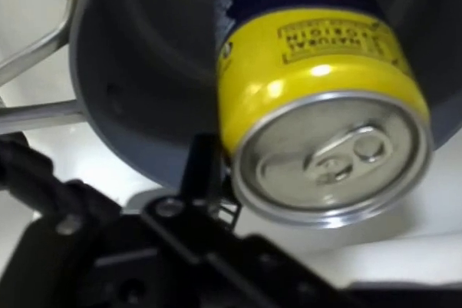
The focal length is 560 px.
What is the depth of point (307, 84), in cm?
13.4
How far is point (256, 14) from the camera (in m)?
0.16
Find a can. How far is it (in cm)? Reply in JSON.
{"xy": [321, 102], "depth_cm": 13.3}
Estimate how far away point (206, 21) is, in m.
0.29
